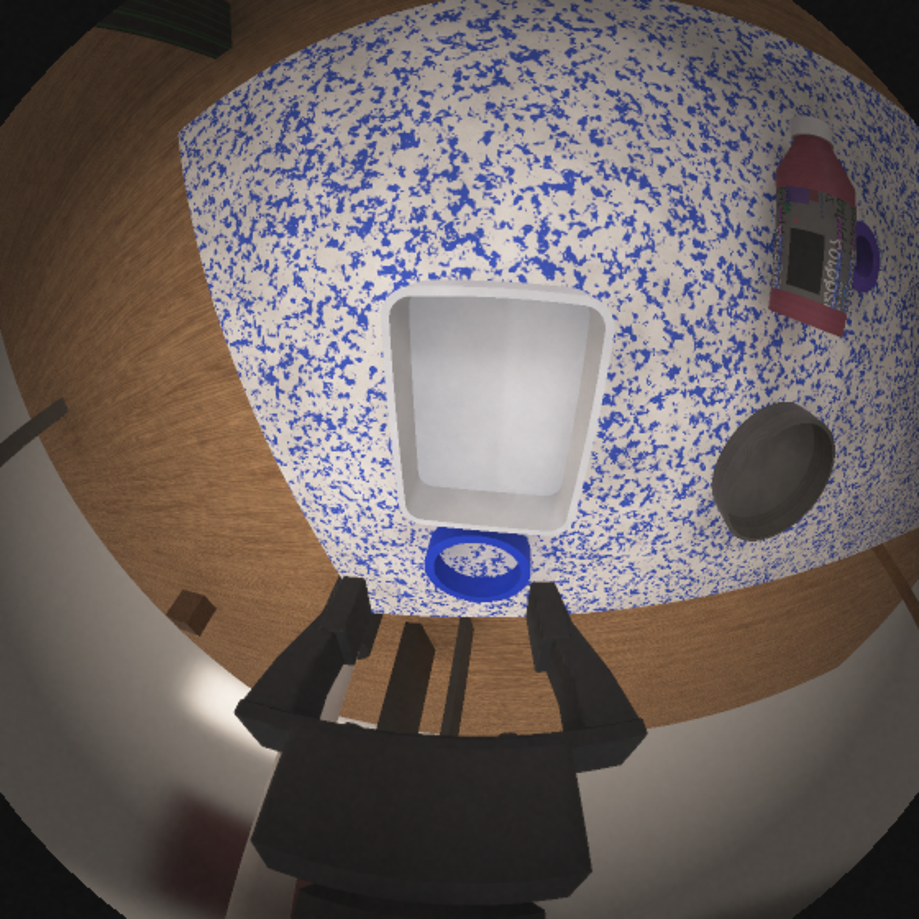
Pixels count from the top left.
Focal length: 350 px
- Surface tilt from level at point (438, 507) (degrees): 90
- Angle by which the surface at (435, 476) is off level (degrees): 1
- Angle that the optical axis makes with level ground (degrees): 56
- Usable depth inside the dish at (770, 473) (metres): 0.027
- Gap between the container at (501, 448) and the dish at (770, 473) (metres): 0.122
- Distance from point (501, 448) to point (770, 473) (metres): 0.241
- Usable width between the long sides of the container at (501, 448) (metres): 0.108
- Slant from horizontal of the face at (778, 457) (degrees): 0
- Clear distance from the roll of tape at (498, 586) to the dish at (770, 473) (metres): 0.166
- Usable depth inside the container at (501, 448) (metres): 0.038
